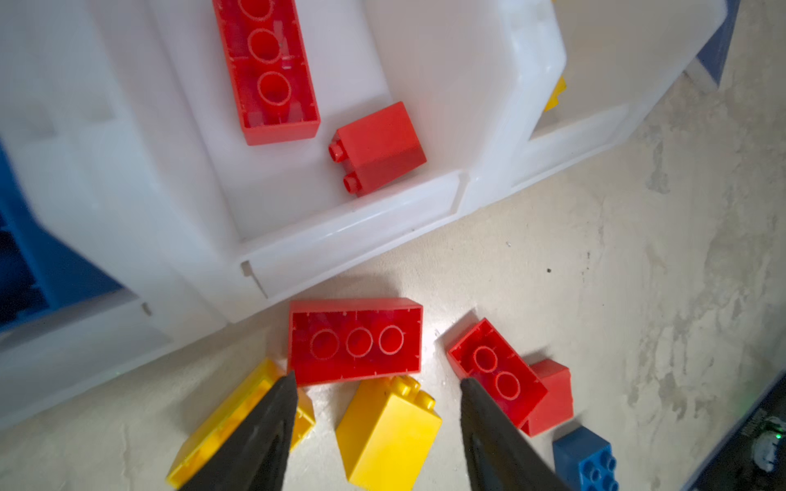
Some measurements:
fingers to the yellow lego located at <389, 426> forward along the approach axis:
1.3 cm
gripper-frame vertical shift to the yellow lego located at <389, 426>:
down: 3.7 cm
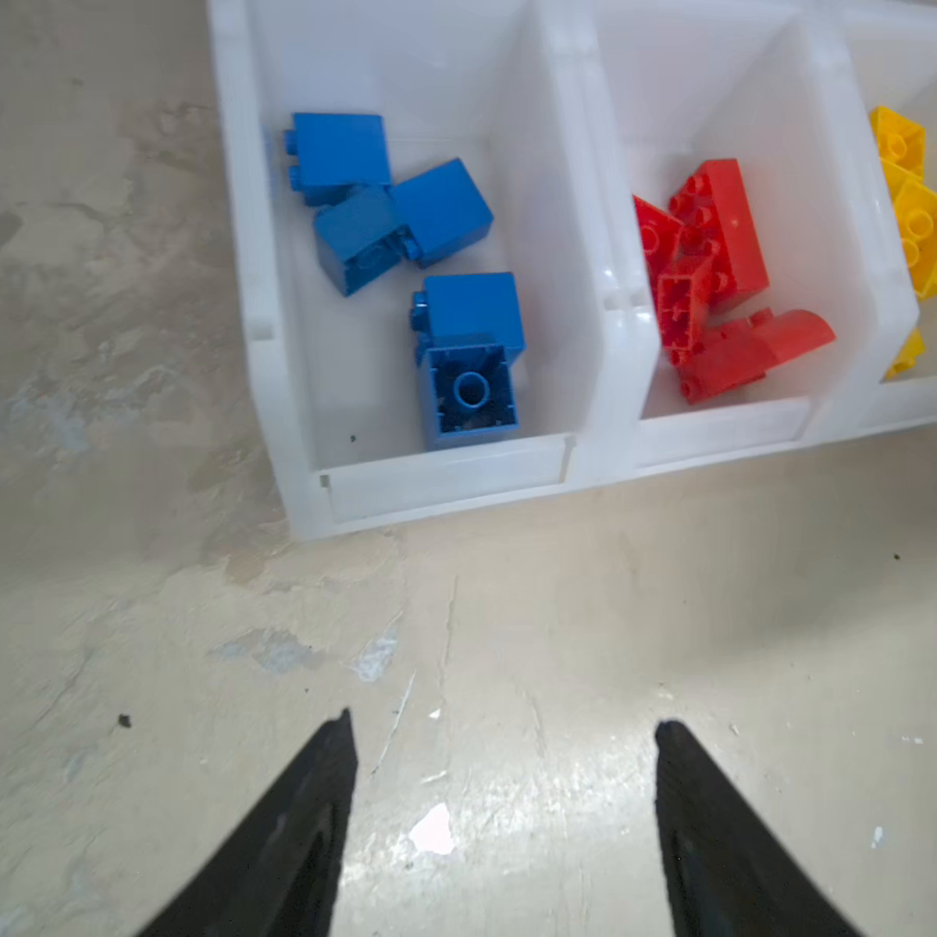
fingers to the blue lego located at <338, 144> forward along the approach axis:
19.9 cm
gripper-frame vertical shift to the blue lego located at <338, 144>:
up: 9.7 cm
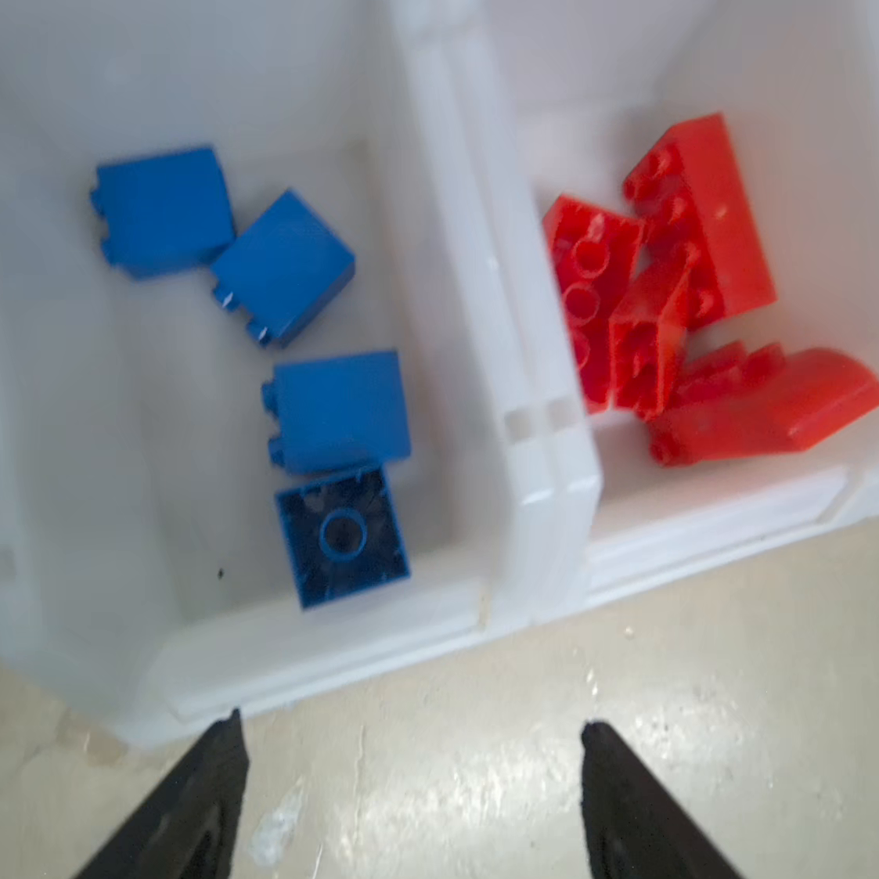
fingers to the red lego located at <757, 405> forward along the approach axis:
7.4 cm
gripper-frame vertical shift to the blue lego located at <282, 271>:
up: 6.0 cm
